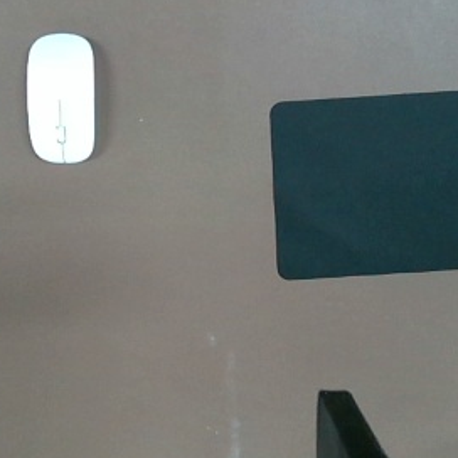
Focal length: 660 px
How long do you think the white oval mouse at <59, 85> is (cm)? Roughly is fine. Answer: 11 centimetres.
